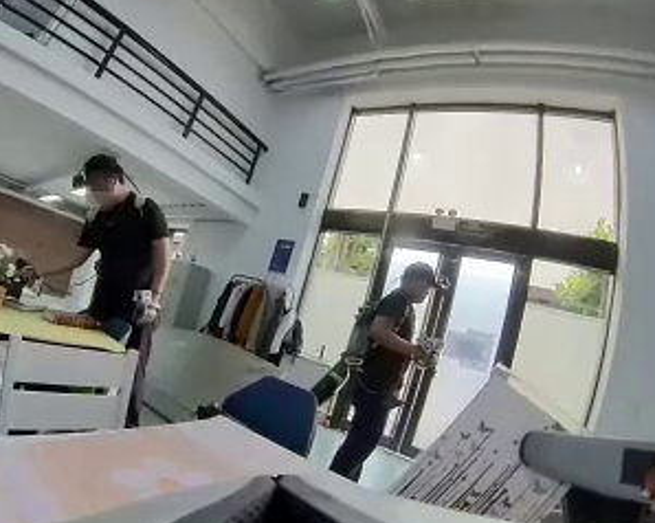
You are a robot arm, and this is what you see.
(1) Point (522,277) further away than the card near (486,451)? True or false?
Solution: True.
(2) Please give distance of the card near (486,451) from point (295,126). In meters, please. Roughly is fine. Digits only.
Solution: 5.6
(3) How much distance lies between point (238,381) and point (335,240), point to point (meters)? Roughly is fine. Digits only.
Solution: 2.4
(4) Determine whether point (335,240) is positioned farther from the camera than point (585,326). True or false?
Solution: True.
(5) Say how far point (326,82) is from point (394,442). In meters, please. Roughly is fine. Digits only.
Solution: 5.0
